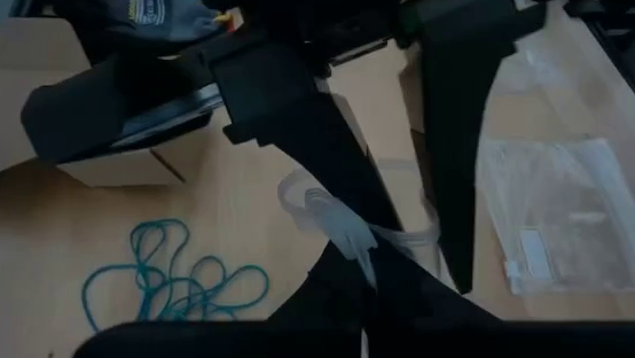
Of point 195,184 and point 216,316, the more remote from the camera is point 195,184.
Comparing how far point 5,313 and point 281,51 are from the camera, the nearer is point 281,51.
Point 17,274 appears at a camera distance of 305 mm.
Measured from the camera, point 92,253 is 317 mm away.
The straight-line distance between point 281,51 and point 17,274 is 333 mm.
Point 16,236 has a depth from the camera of 320 mm.
